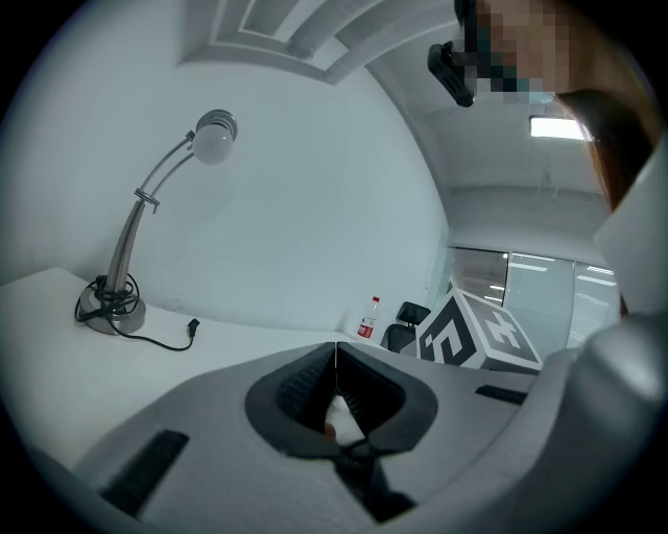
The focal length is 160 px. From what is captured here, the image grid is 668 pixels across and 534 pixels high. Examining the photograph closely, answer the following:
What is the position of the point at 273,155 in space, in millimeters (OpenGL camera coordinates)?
(-202, 369, -441)

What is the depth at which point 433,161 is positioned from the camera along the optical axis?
176.0 cm

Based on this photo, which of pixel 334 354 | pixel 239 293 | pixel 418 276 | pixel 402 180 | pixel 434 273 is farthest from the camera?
pixel 434 273

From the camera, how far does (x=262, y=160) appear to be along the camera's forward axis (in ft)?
1.384

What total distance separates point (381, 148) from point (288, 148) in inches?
24.35

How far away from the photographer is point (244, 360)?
0.928 ft

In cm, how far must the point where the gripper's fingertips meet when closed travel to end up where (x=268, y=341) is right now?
39.2

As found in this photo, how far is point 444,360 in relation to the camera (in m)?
0.078

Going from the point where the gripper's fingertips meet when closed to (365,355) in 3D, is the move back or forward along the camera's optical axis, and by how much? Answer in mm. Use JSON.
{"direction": "back", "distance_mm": 24}

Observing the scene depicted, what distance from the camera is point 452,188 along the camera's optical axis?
228.5 centimetres

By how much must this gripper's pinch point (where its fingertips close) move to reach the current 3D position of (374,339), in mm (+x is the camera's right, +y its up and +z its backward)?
(265, -457, -915)

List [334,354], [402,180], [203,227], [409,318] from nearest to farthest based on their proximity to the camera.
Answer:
[334,354]
[203,227]
[402,180]
[409,318]

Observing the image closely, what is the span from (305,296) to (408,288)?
39.26 inches

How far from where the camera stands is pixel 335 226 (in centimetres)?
65.6

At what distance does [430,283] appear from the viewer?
1.708 meters

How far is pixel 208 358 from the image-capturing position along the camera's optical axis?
0.232m

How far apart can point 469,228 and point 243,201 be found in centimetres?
297.8

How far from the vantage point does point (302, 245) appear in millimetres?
569

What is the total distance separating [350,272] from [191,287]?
0.627 metres

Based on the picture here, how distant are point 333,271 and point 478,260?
163.61 inches

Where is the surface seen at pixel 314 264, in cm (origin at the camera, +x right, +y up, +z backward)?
(-8.0, 0.9, -61.7)

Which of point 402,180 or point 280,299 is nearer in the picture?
point 280,299

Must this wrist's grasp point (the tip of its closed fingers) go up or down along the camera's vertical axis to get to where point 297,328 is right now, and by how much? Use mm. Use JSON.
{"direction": "down", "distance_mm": 196}

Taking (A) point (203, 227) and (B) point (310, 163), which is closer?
(A) point (203, 227)

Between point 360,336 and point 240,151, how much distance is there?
0.856 meters

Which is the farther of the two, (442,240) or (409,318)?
(442,240)

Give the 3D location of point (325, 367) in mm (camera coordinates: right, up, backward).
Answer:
(-6, -63, -89)
